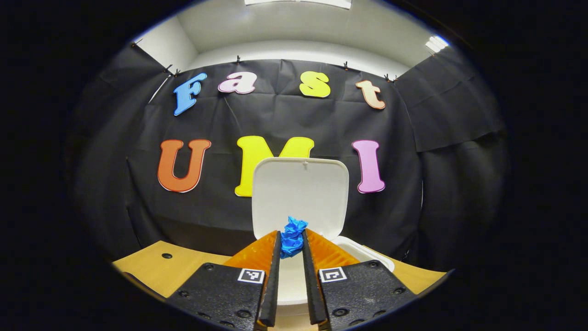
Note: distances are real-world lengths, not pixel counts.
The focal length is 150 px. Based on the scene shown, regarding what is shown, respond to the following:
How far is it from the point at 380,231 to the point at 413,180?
1.175 feet

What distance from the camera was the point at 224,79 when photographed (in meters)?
0.613

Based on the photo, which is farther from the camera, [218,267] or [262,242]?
[262,242]

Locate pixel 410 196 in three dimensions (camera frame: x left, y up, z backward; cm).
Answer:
(-63.4, -16.5, -58.3)

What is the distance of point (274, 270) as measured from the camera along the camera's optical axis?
72 mm

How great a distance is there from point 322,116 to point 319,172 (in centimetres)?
52.9

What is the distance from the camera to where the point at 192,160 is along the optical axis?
532 millimetres

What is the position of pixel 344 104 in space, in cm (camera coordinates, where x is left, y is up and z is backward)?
(-28.7, 40.6, -70.3)

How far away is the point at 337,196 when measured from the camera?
0.869ft

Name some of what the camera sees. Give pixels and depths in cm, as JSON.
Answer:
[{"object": "blue crumpled paper", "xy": [293, 235], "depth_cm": 13.4}, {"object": "open bin", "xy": [367, 251], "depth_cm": 17.9}]

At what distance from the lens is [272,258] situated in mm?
87

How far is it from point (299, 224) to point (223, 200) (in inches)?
18.64

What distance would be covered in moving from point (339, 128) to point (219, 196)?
0.647 m

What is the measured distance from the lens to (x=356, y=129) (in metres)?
0.685

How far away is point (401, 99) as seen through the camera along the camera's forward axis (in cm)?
70.6

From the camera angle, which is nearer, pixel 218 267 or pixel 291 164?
pixel 218 267

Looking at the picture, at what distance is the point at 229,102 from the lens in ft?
1.984

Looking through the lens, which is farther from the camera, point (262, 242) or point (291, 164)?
point (291, 164)
